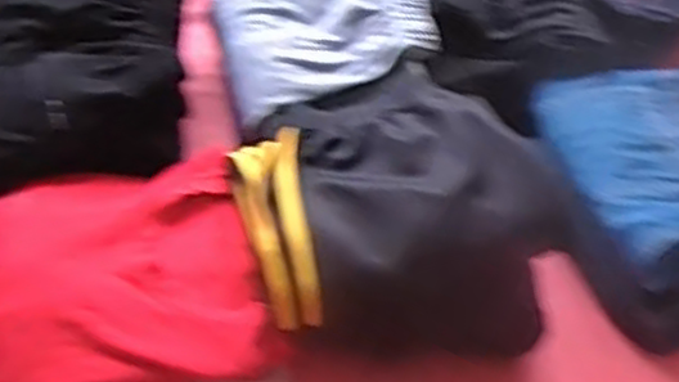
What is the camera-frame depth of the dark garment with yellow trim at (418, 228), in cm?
75.1
